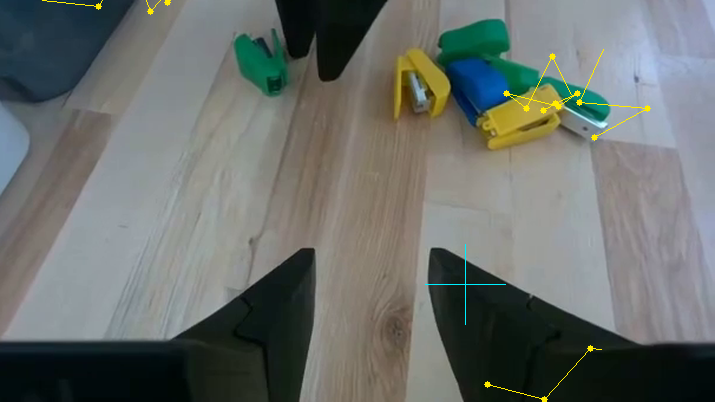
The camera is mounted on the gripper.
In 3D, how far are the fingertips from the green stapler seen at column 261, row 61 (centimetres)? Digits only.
15.5

